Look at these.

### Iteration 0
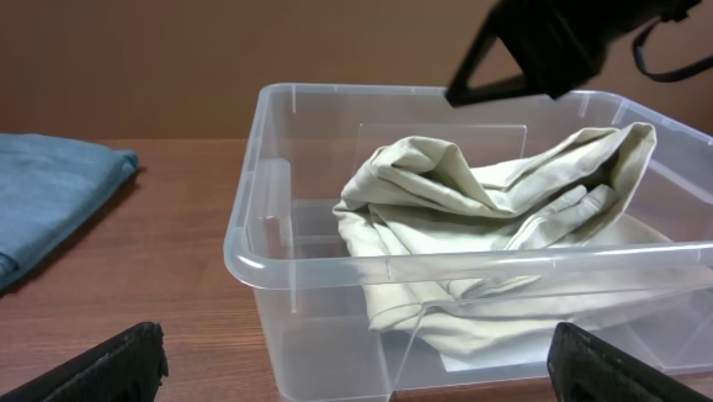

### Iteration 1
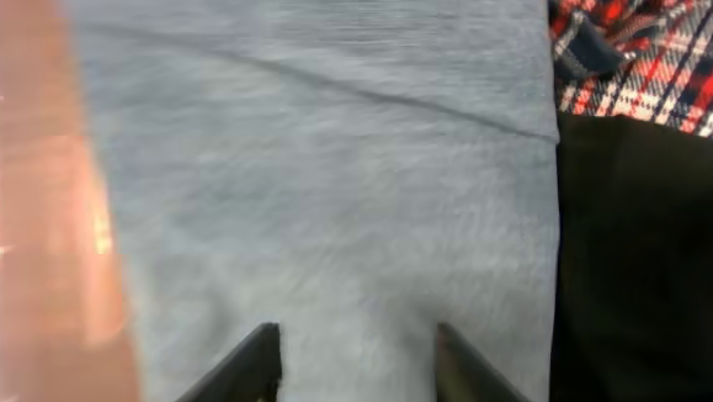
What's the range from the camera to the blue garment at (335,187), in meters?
0.15 m
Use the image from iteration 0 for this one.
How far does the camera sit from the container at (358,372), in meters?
0.23 m
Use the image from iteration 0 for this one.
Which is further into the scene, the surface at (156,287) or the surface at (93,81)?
the surface at (93,81)
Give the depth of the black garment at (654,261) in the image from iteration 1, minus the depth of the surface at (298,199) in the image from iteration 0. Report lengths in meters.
-0.31 m
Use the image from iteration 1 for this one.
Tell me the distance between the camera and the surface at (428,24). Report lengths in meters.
0.13 m
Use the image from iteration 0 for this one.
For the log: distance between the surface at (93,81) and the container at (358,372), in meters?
0.53 m
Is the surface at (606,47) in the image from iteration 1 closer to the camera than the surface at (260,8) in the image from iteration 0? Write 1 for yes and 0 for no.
1
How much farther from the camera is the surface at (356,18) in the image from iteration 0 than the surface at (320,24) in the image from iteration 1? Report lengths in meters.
0.40 m
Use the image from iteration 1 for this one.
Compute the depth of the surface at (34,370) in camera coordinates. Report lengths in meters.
0.14 m
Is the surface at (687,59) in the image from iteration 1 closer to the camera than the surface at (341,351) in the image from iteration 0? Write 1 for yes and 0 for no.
1
